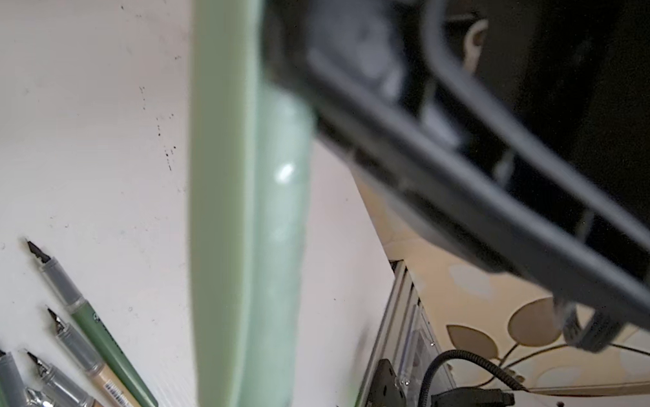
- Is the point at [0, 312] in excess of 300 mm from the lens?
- No
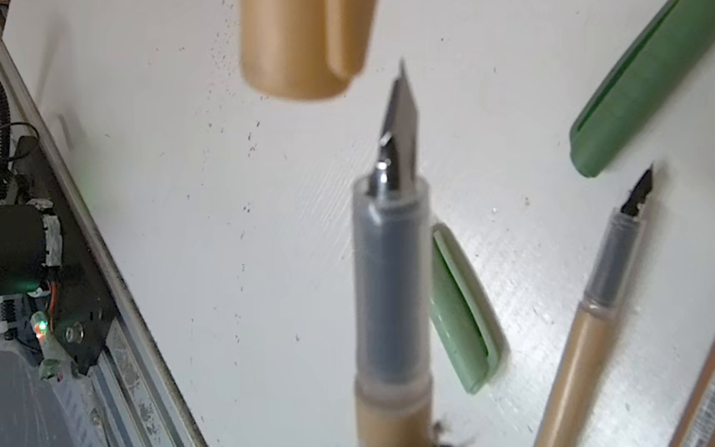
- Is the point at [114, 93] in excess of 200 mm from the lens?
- Yes
